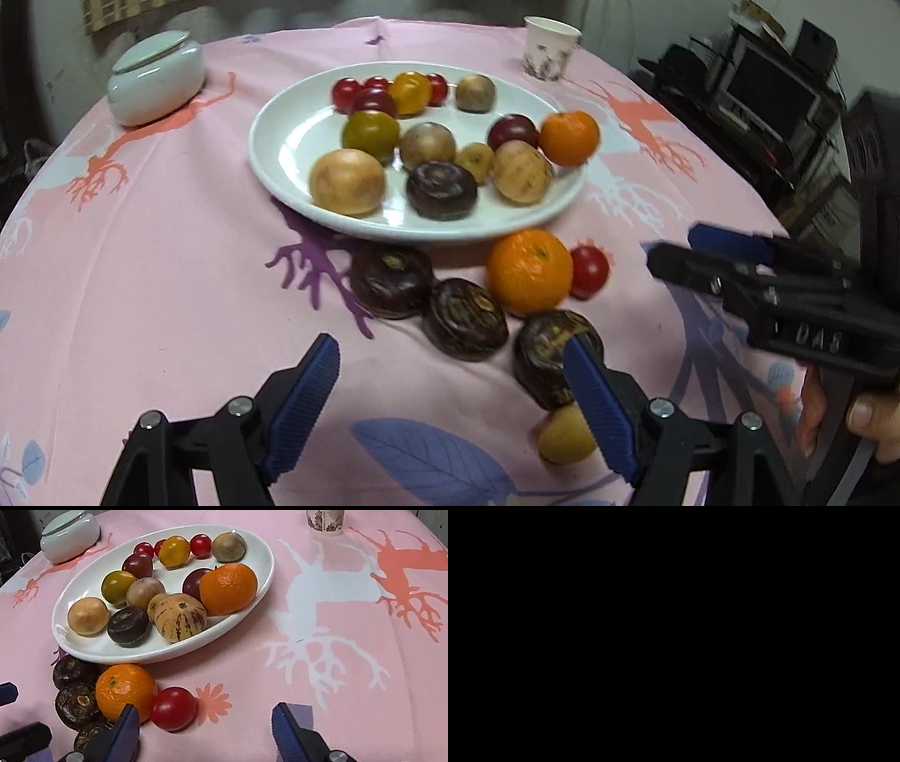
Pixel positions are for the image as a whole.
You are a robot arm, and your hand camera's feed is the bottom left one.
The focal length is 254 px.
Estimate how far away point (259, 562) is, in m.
0.266
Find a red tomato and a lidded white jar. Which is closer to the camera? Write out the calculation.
Red tomato: pixel (173, 708), depth ≈ 16.0 cm
Lidded white jar: pixel (69, 537), depth ≈ 42.2 cm
Compare the depths: 16.0 < 42.2
Closer to the camera: red tomato
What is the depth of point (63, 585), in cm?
37.0
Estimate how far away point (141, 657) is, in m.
0.177
